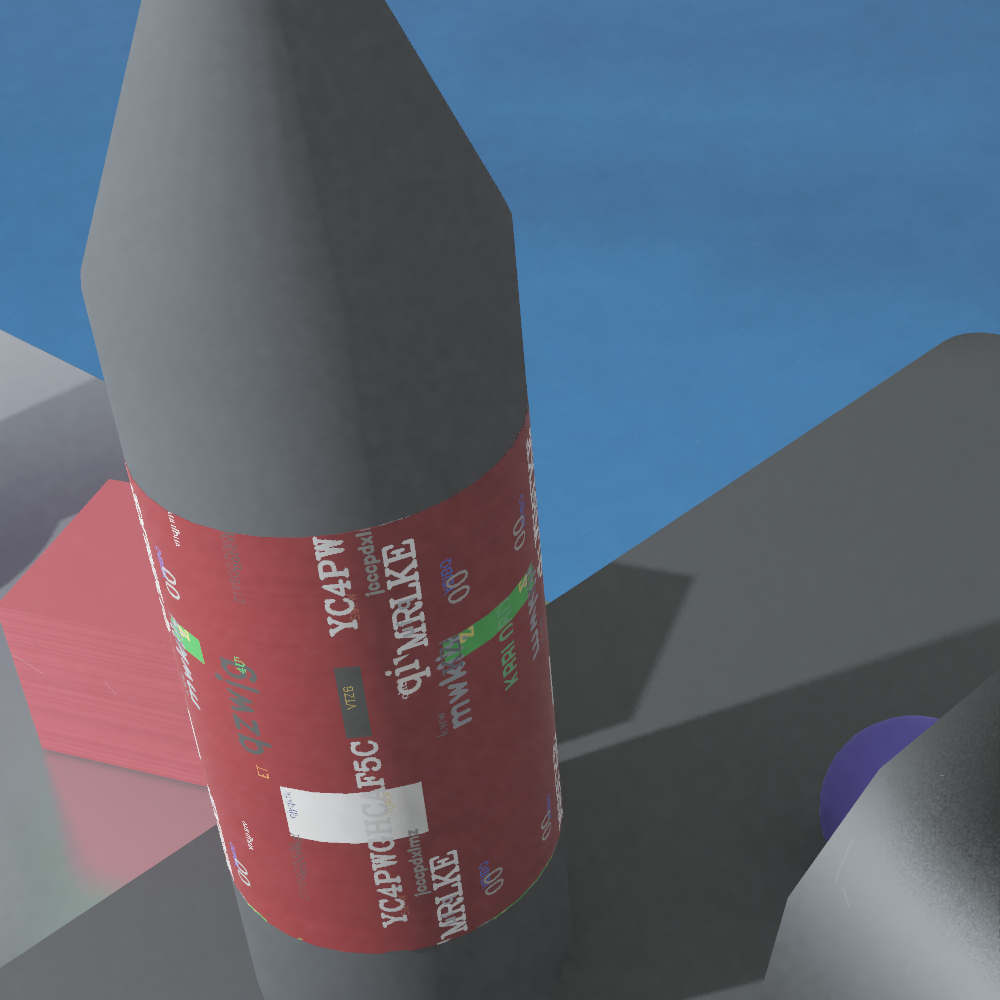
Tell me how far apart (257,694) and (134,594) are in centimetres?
13.3

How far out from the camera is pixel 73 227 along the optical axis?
214.0cm

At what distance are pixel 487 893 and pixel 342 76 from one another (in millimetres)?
175

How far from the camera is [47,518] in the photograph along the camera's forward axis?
1.861 feet

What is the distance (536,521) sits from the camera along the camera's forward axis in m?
0.340

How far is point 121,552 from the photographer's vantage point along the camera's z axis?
0.464 metres

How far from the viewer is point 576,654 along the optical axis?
0.494 m

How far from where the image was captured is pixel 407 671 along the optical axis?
321 millimetres

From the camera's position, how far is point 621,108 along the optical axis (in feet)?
7.505

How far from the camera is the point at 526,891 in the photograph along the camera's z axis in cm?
37.5

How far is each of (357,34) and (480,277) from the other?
0.144 feet

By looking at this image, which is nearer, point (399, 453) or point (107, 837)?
point (399, 453)

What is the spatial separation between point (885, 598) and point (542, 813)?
170mm

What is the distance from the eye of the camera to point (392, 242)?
0.279m

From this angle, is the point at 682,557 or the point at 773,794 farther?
the point at 682,557

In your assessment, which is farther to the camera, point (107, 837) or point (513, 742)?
point (107, 837)

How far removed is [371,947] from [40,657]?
5.53 inches

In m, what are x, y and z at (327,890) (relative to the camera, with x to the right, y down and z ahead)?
(-0.035, 0.079, 0.355)

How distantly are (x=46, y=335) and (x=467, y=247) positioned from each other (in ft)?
5.661

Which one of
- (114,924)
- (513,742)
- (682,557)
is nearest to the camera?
(513,742)

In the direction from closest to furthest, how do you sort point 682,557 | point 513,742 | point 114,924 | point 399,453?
point 399,453, point 513,742, point 114,924, point 682,557

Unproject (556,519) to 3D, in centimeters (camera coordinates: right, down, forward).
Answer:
(5.1, 1.8, 159.9)

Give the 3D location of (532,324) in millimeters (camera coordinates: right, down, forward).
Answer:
(35, -187, 1874)
